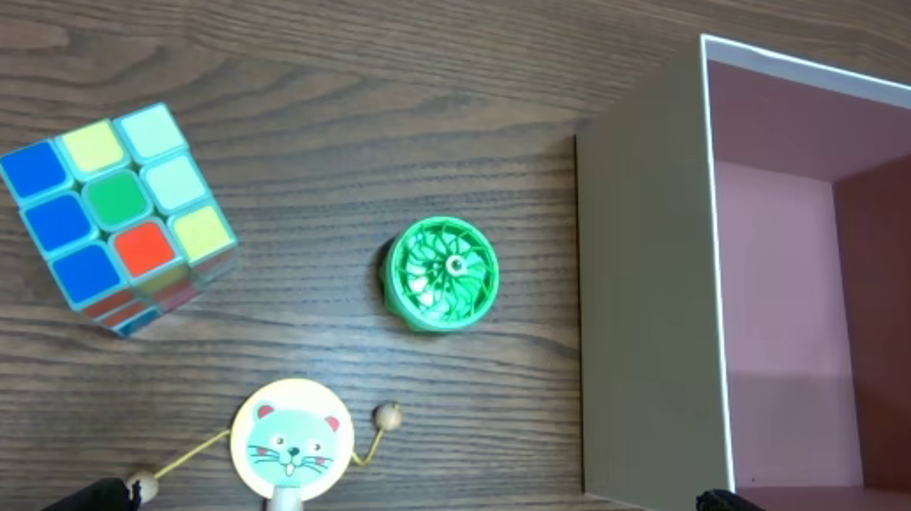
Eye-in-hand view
Input: Do you know how wide the green wheel seen at <439, 272> is? A rough figure will do.
Output: ~5cm
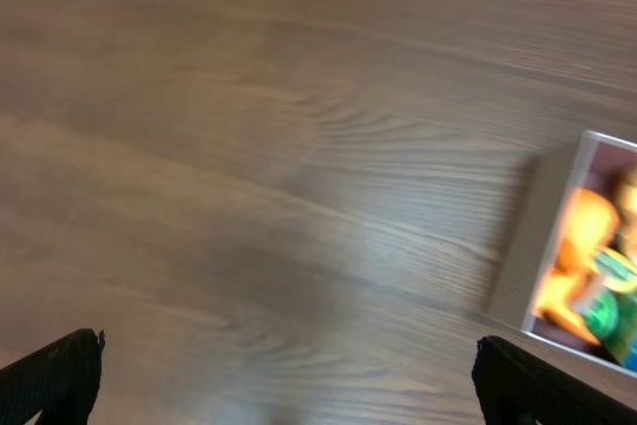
Input: Do you know how wide the green round disc seen at <602, 314> is? A rough figure will do.
Output: ~3cm
